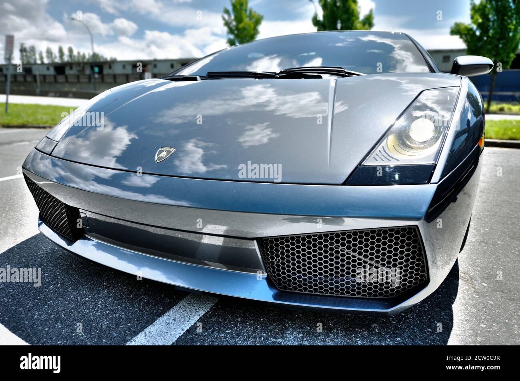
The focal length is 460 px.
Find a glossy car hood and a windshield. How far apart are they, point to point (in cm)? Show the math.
Glossy car hood: at (249, 126), depth ≈ 199.7 cm
Windshield: at (317, 53), depth ≈ 281.0 cm
Gap in the image plane ≈ 68.5 cm
Depth gap = 281.0 - 199.7 = 81.3 cm
Total distance = √(gap in the image plane² + depth gap²) = √(68.5² + 81.3²) = 106.3 cm
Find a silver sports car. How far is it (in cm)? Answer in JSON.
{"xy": [274, 173], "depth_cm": 176.0}
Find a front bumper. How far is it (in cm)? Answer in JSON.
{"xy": [245, 225], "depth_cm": 170.6}
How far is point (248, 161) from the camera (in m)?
1.81
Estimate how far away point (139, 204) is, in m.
1.82
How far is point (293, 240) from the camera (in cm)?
173.5
